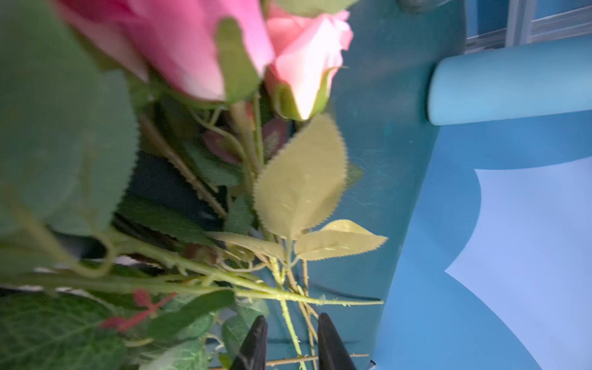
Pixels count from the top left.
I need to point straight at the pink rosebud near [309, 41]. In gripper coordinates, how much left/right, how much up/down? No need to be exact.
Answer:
right: 1 cm, up: 11 cm
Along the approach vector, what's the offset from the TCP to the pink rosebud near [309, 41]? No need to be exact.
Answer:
6 cm
